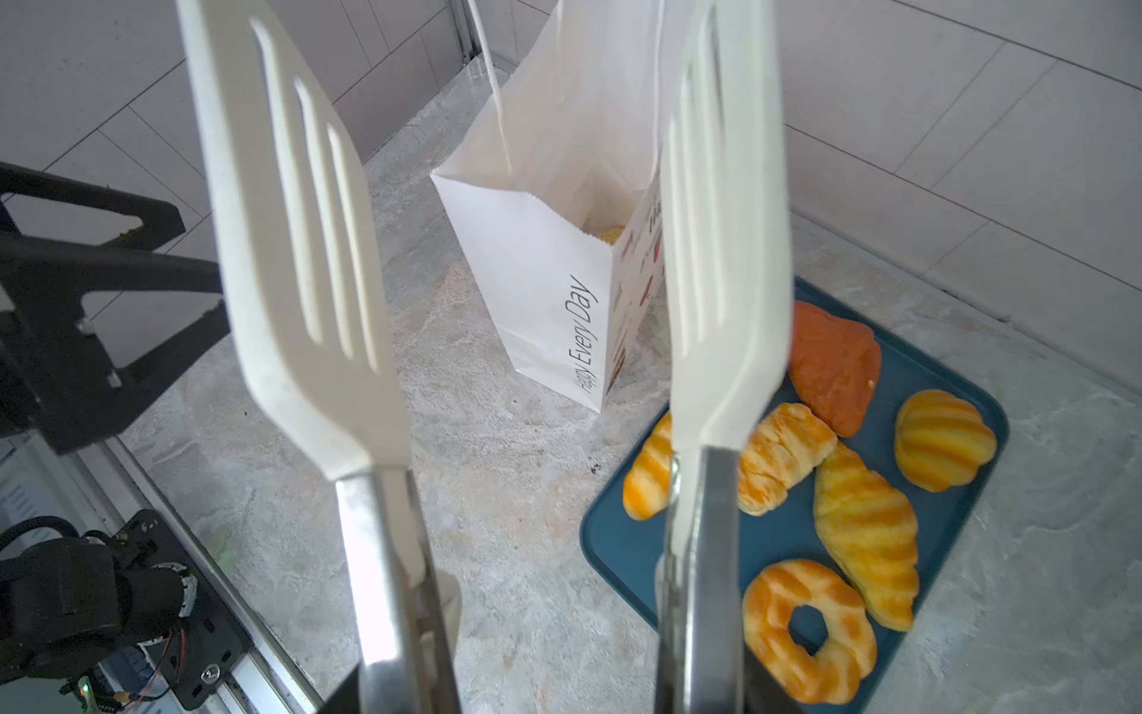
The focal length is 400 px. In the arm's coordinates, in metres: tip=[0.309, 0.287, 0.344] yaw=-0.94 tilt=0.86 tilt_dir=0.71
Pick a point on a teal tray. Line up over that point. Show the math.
Teal tray: pixel (620, 544)
Where the gripper would land: (576, 574)
Offset right in the image ≈ 0.045 m
Offset up in the image ≈ 0.026 m
Image right, in the arm's axes = (cos(yaw), sin(yaw)) = (cos(-0.94), sin(-0.94)) = (0.590, -0.808)
Image up, in the arm's axes = (-sin(yaw), cos(yaw)) = (0.808, 0.590)
Move = offset right × image right + offset up × image up = 0.045 × (0.590, -0.808) + 0.026 × (0.808, 0.590) = (0.048, -0.021) m
New position = tip + move = (0.309, 0.287) + (0.048, -0.021) = (0.357, 0.266) m
Distance to move = √(0.048² + (-0.021)²) = 0.052 m
Lined up before moving (within 0.02 m)? 0.052 ≥ 0.02, so no
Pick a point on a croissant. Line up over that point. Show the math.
Croissant: pixel (862, 514)
Where the gripper would land: (576, 574)
Offset right in the image ≈ 0.251 m
Offset up in the image ≈ 0.044 m
Image right, in the arm's axes = (cos(yaw), sin(yaw)) = (cos(-0.94), sin(-0.94)) = (0.590, -0.808)
Image up, in the arm's axes = (-sin(yaw), cos(yaw)) = (0.808, 0.590)
Move = offset right × image right + offset up × image up = 0.251 × (0.590, -0.808) + 0.044 × (0.808, 0.590) = (0.184, -0.177) m
New position = tip + move = (0.309, 0.287) + (0.184, -0.177) = (0.493, 0.110) m
Distance to move = √(0.184² + (-0.177)²) = 0.255 m
Lined up before moving (within 0.02 m)? 0.255 ≥ 0.02, so no
